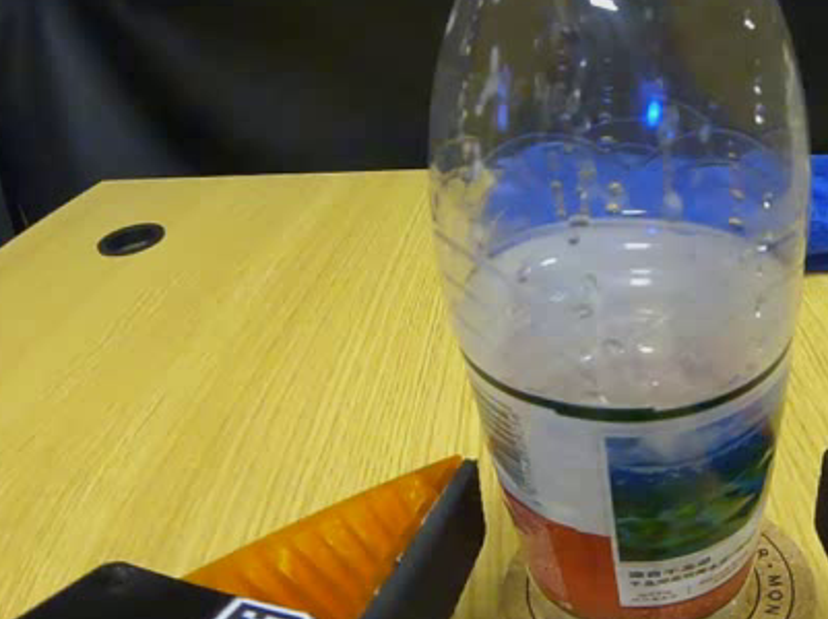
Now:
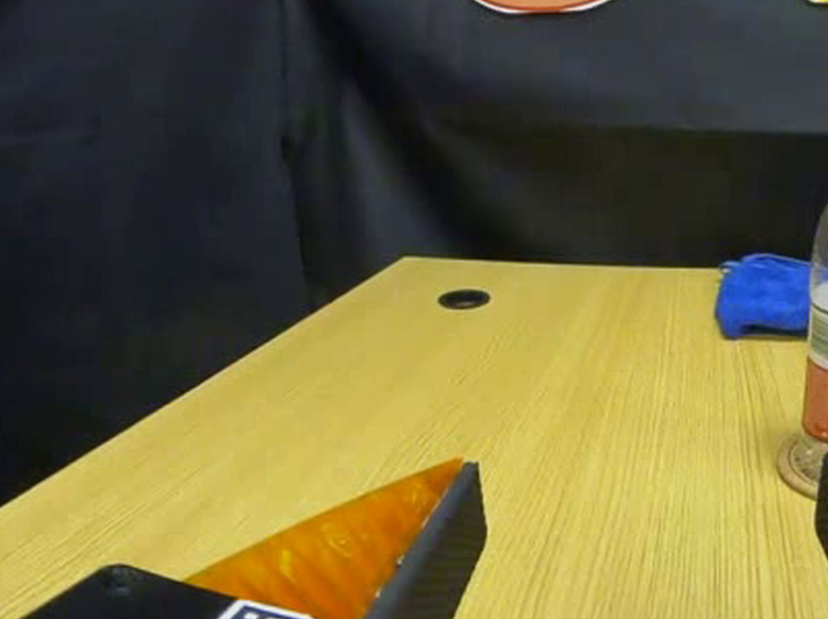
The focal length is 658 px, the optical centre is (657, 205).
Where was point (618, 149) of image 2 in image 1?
[343, 10]
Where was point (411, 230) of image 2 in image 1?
[122, 143]
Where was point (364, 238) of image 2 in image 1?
[71, 160]
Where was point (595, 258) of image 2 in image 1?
[327, 166]
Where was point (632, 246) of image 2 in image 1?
[372, 146]
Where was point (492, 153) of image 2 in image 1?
[190, 34]
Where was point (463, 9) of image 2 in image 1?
out of view
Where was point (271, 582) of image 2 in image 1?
on the gripper
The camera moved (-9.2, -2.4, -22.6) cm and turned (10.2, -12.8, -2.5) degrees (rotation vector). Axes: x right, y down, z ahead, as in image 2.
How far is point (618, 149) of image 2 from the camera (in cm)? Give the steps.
Same point in image 1: (343, 10)
Lens distortion: too large to triangulate
Estimated depth ≈ 77.9 cm
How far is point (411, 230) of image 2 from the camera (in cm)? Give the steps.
Same point in image 1: (122, 143)
Lens distortion: too large to triangulate
Estimated depth ≈ 84.2 cm
